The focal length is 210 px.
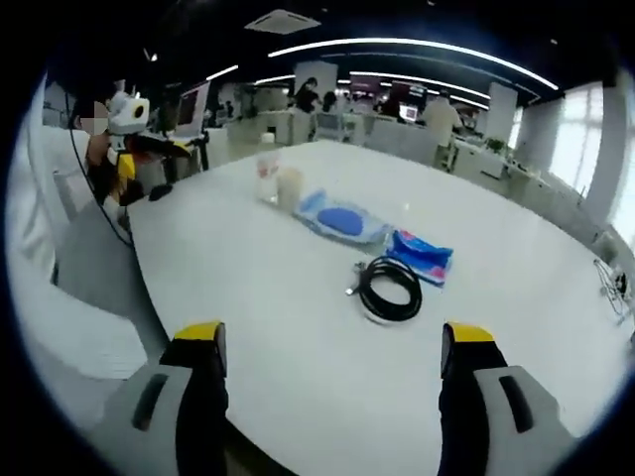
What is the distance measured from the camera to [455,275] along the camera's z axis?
13.86 inches

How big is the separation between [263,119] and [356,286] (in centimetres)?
559.6

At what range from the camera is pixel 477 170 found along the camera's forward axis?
94.32 inches

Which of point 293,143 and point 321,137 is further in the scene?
point 293,143

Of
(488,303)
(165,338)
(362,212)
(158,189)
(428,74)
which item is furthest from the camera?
(428,74)

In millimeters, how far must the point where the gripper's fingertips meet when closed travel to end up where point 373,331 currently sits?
163

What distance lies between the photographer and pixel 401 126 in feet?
3.831

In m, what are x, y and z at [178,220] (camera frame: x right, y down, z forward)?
(-0.397, -0.030, 0.448)

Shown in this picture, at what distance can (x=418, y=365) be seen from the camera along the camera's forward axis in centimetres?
21.4

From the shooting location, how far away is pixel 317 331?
25.8cm

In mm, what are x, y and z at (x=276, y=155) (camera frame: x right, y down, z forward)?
(-130, -189, 483)

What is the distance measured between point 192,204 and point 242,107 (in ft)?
18.116

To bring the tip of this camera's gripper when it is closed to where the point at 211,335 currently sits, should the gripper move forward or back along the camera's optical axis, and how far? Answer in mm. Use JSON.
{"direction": "back", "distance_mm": 50}

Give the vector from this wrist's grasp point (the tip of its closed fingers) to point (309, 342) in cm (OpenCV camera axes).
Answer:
(-3.7, 8.8, 11.6)

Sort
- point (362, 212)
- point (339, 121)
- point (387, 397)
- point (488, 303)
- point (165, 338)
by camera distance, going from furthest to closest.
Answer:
1. point (339, 121)
2. point (362, 212)
3. point (488, 303)
4. point (165, 338)
5. point (387, 397)

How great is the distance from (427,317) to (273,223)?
0.364 meters

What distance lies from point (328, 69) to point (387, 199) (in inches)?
208.28

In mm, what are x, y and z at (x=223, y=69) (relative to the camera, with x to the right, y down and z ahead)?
(-2719, -4189, 3686)

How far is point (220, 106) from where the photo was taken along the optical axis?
416.7 centimetres

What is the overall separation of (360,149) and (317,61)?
15.702ft

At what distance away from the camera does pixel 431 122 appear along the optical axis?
225.5 centimetres

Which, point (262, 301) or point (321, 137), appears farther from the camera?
point (321, 137)

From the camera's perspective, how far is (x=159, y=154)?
28.0 centimetres

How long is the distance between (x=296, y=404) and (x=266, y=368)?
0.191 ft

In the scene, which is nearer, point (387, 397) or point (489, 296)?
point (387, 397)

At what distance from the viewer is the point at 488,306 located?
0.283m

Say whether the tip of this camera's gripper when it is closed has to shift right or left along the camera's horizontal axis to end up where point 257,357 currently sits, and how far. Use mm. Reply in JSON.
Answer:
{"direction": "left", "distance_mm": 101}
